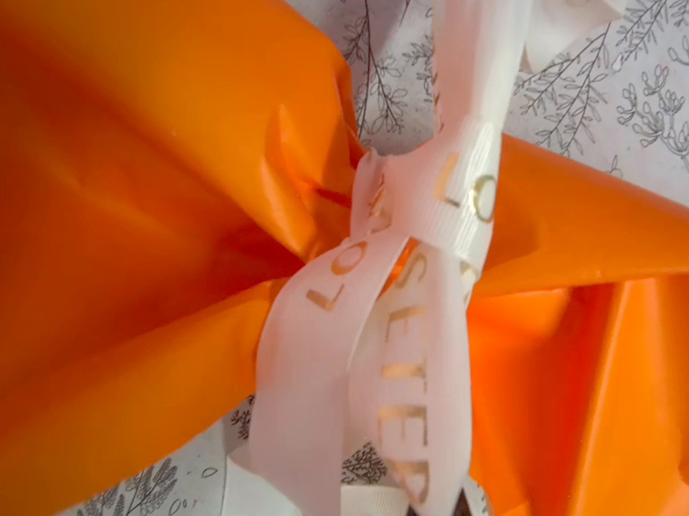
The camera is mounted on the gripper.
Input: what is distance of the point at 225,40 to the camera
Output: Roughly 10.9 cm from the viewpoint.
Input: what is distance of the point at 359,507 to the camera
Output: Roughly 17.9 cm from the viewpoint.
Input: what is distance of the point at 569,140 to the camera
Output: Roughly 16.9 cm from the viewpoint.
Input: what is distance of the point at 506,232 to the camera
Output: Roughly 10.5 cm from the viewpoint.
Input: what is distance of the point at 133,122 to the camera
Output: Roughly 10.6 cm from the viewpoint.
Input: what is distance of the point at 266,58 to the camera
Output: Roughly 11.3 cm from the viewpoint.
